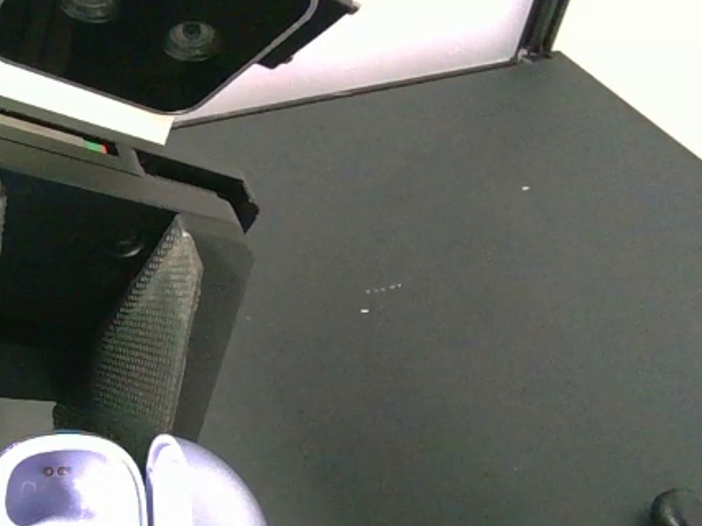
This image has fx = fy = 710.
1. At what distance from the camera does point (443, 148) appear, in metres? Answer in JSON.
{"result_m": 0.724}
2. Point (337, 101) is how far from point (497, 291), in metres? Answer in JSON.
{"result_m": 0.286}
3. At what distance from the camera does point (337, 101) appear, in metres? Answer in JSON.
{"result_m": 0.762}
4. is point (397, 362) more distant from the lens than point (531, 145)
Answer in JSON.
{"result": false}
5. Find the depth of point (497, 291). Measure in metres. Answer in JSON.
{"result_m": 0.597}
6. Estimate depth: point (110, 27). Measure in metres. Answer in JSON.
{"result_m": 0.111}
